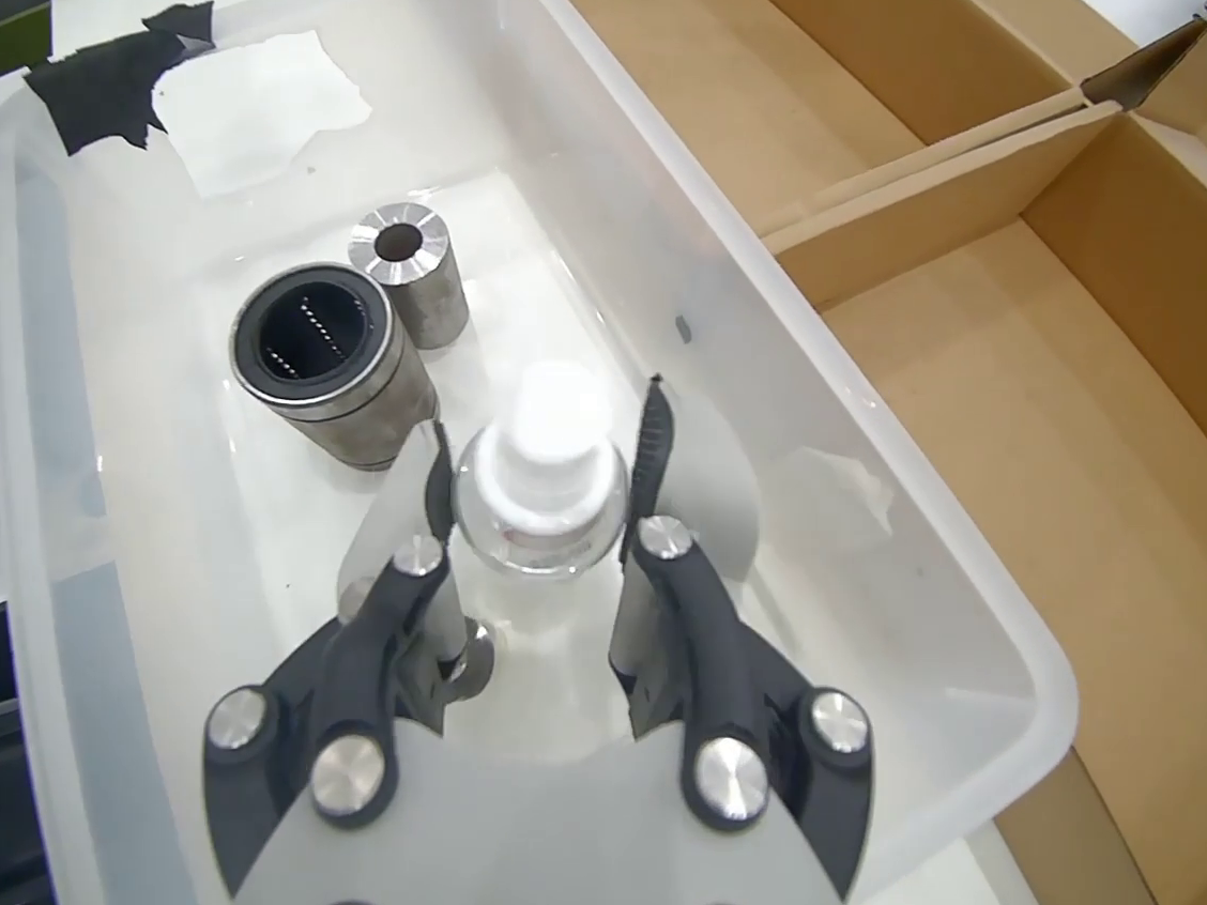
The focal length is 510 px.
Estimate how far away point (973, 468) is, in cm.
20.8
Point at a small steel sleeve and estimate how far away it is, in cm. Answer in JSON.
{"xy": [411, 273], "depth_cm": 18.8}
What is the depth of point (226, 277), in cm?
24.5
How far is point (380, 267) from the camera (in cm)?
18.8
